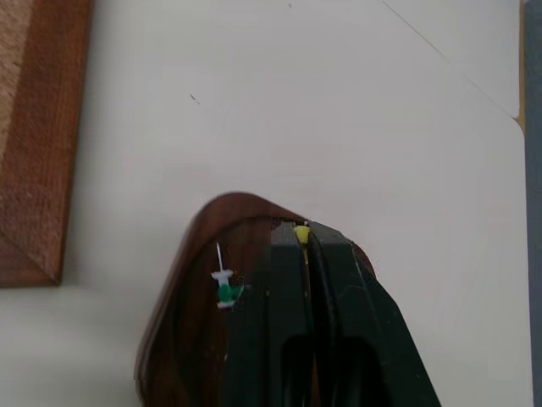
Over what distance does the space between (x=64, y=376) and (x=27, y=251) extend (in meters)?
0.04

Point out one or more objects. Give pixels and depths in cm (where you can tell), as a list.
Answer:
- tray [191, 263]
- yellow pushpin [301, 230]: 8.9 cm
- green pushpin [225, 288]: 11.5 cm

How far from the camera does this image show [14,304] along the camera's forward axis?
0.337 ft

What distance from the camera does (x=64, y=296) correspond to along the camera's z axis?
0.353 ft

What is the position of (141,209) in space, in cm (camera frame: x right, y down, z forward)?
(-4.8, 0.2, 12.5)

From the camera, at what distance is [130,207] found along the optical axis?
4.88 inches

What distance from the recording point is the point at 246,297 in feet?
0.22

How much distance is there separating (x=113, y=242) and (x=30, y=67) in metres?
0.07

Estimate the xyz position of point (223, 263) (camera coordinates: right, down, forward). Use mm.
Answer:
(-16, 22, 120)

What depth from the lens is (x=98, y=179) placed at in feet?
0.41

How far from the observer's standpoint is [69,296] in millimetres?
108

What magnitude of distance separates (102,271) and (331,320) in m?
0.09

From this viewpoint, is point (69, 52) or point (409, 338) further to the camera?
point (69, 52)

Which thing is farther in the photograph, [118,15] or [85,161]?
[118,15]

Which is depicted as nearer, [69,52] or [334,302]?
[334,302]

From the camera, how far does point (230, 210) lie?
0.13 metres

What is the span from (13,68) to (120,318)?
96 millimetres

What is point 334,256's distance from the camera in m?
0.07
